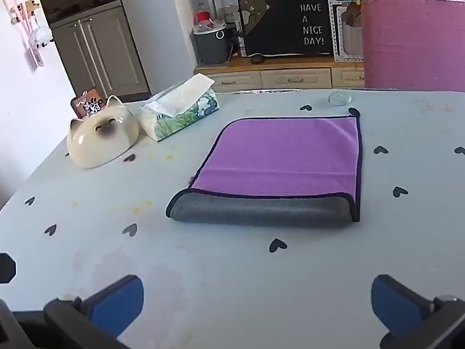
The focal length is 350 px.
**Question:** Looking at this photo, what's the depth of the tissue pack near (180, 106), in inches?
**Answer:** 30.6 inches.

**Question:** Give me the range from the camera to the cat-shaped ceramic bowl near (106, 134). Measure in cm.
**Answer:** 72.2 centimeters.

